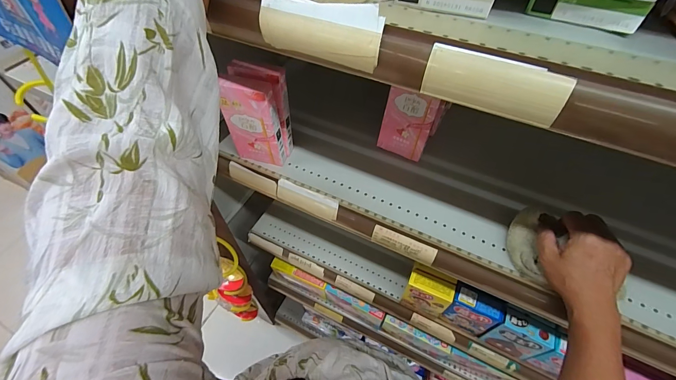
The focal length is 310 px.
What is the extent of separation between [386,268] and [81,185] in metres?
0.677

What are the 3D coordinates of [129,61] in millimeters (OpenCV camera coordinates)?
(-130, -80, 193)

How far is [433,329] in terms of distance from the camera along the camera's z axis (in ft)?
2.294

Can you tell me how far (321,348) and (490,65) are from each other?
31.8cm

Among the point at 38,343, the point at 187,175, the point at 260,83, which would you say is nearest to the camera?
the point at 38,343

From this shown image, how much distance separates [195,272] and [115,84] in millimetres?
126

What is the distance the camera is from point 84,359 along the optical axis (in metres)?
0.138

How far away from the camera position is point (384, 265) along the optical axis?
0.766 metres

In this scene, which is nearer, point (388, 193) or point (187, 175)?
point (187, 175)

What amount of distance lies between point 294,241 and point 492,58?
2.158 ft

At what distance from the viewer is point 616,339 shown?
1.175ft

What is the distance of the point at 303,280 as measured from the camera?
0.925 m

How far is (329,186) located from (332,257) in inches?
11.94

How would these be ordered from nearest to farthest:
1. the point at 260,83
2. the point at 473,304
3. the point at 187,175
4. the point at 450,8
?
the point at 187,175, the point at 450,8, the point at 260,83, the point at 473,304

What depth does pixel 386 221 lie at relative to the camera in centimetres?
49.2

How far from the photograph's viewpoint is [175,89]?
0.222 m

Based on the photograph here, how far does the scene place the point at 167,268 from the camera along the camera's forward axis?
6.93 inches

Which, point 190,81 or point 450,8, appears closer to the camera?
point 190,81

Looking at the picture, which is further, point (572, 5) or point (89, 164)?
point (572, 5)

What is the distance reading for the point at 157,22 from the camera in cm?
21.0

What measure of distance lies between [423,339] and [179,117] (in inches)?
32.21

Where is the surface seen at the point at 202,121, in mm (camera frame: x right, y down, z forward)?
(-115, -58, 262)

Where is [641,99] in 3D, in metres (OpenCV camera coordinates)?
(0.209, -0.062, 0.213)
